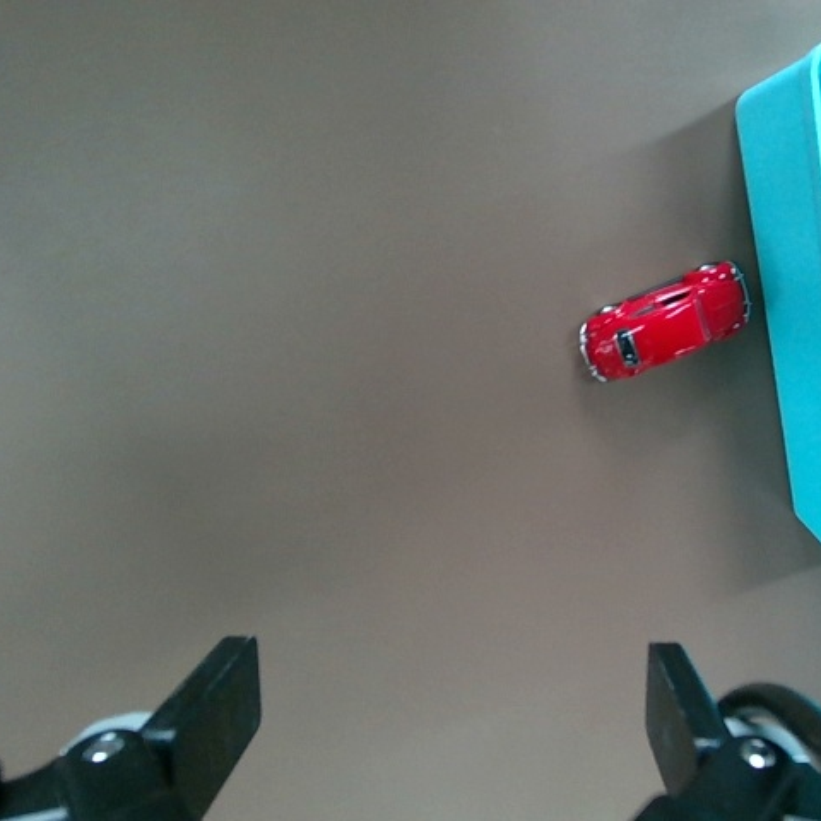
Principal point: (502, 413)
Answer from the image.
Camera-frame coordinates of the red beetle toy (x forward, y left, z up), in millimetres?
(399, -99, 56)
